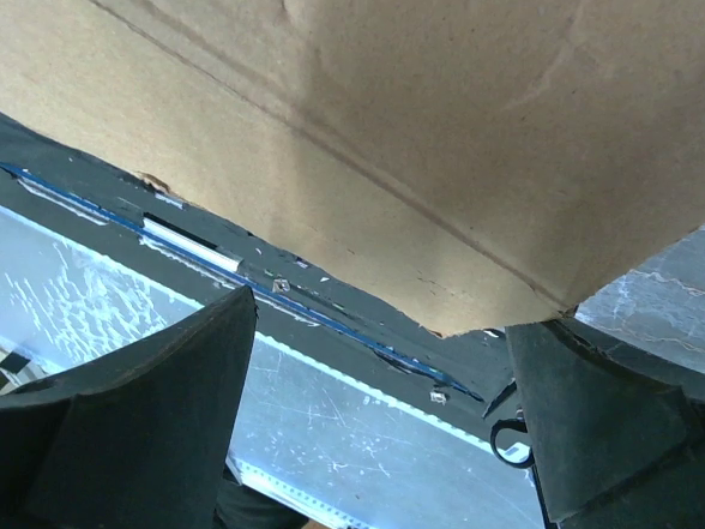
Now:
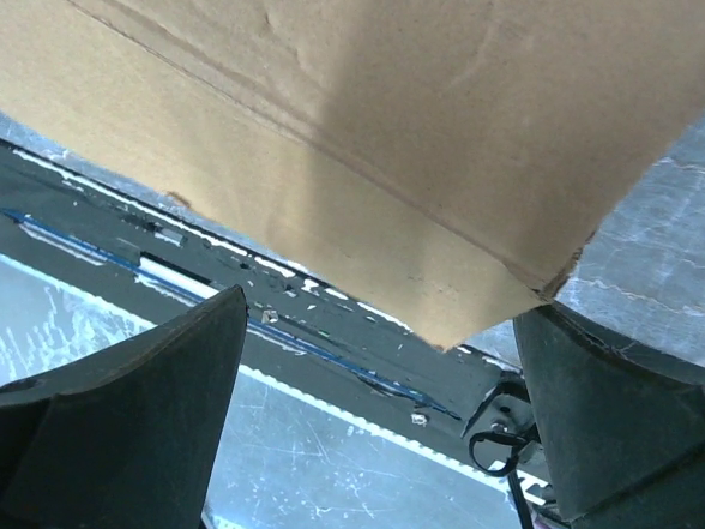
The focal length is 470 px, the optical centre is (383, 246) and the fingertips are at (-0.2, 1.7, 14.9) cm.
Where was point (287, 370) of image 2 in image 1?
[300, 339]
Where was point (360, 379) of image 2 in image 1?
[376, 354]
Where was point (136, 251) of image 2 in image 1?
[138, 211]
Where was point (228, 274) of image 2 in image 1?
[234, 240]
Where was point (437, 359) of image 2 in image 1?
[459, 340]
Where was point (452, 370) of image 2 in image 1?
[476, 352]
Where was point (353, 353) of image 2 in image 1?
[369, 327]
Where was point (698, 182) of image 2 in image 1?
out of view
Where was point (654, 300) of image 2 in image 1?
out of view
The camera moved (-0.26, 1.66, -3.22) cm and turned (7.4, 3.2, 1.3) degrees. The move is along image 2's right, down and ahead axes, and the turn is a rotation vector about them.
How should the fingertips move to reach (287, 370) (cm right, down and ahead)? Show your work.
Match in image 1: (300, 339)
Lens distortion: small
Corrected for the turn = (300, 339) rotated by (-7.4, -3.2, -1.3) degrees = (272, 408)
Disparity in y = 408 - 370 = 38 px
Pixels from centre = 408 - 246 = 162 px
Depth = (focal length · move down - pixels from centre · move ahead) / disparity = (470 · 1.66 - 162 · (-3.22)) / 38 = (780.2 - (-521.64)) / 38 = 1301.84 / 38 = 34.3 cm
Right of the camera = (x - centre x) · depth / focal length = (287 - 383) · 34.3 / 470 = -7.0 cm
Down from the camera = (y - centre y) · depth / focal length = (370 - 246) · 34.3 / 470 = 9.0 cm
Offset = (right, down, depth) - fingertips = (-7.0, 9.0, 34.3) - (-0.2, 1.7, 14.9) = (-6.8, 7.3, 19.4) cm
Between the fingers? no
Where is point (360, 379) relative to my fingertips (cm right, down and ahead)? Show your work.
Match in image 1: (376, 354)
Lens distortion: small
Corrected for the turn = (376, 354) rotated by (-7.4, -3.2, -1.3) degrees = (352, 421)
Disparity in y = 421 - 379 = 42 px
Pixels from centre = 421 - 246 = 175 px
Depth = (focal length · move down - pixels from centre · move ahead) / disparity = (470 · 1.66 - 175 · (-3.22)) / 42 = (780.2 - (-563.5)) / 42 = 1343.7 / 42 = 32.0 cm
Right of the camera = (x - centre x) · depth / focal length = (360 - 383) · 32.0 / 470 = -1.6 cm
Down from the camera = (y - centre y) · depth / focal length = (379 - 246) · 32.0 / 470 = 9.1 cm
Offset = (right, down, depth) - fingertips = (-1.6, 9.1, 32.0) - (-0.2, 1.7, 14.9) = (-1.4, 7.4, 17.1) cm
Between the fingers? no
